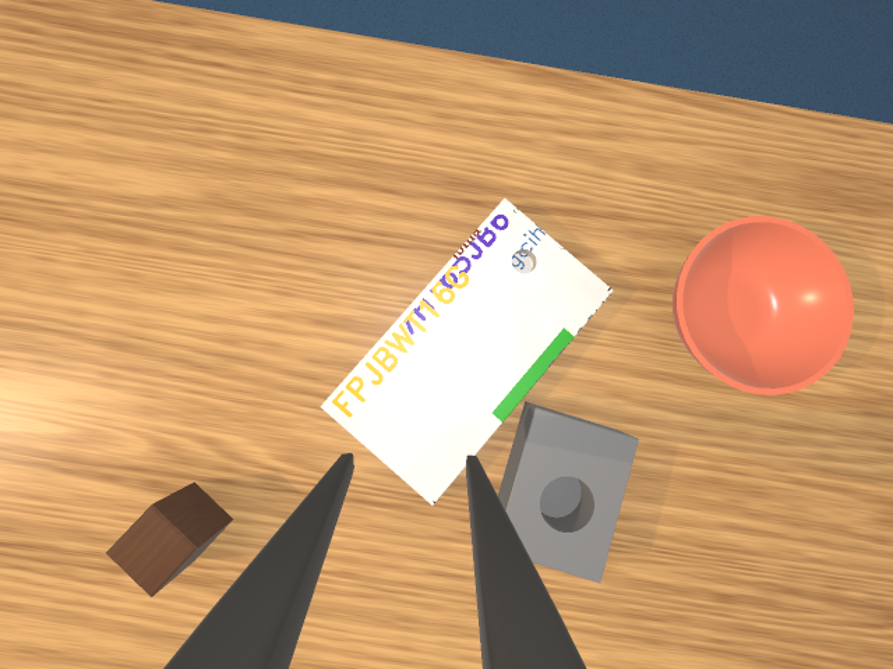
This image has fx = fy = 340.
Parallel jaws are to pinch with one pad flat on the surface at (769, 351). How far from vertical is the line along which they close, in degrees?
43
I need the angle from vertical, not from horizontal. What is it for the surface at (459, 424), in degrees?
90
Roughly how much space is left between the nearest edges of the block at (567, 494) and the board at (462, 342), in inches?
0.2
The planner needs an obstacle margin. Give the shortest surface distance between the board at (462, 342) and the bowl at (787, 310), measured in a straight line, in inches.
1.0
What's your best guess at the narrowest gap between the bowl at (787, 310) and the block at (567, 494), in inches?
1.8
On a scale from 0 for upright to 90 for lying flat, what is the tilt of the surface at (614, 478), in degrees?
90
